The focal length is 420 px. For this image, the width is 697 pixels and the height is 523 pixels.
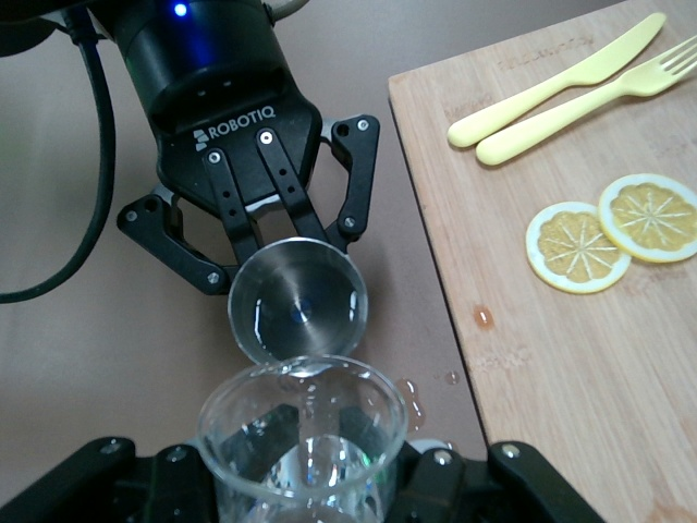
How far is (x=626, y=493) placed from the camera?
202mm

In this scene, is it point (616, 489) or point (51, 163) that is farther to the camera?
point (51, 163)

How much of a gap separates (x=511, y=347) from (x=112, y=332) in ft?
0.973

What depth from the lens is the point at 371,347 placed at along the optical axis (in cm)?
27.9

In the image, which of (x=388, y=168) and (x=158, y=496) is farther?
(x=388, y=168)

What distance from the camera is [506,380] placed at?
234mm

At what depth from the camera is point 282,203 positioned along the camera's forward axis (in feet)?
0.659

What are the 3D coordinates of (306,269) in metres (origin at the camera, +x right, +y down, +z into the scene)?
(-0.017, 0.002, 0.165)

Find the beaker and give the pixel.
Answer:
(300,440)

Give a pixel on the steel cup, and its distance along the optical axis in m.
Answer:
(297, 303), 0.168 m

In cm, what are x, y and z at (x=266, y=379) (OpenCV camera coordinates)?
(-3.0, 4.1, 14.7)

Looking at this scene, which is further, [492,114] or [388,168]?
[388,168]

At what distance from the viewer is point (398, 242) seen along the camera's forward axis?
0.304 metres

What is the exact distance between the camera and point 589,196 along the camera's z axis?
26.3cm

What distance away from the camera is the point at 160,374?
0.309m

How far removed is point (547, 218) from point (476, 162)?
6.3 centimetres

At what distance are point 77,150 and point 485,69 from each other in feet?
1.325

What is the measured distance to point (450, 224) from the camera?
279 mm
